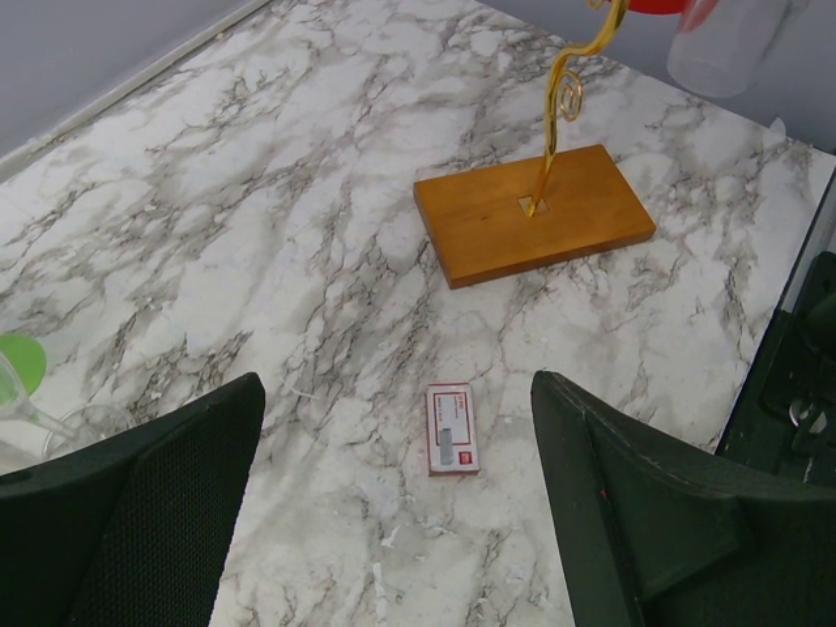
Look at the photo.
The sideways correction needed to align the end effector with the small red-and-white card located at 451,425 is 3 cm to the right.
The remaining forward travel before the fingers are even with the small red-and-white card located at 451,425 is 11 cm.
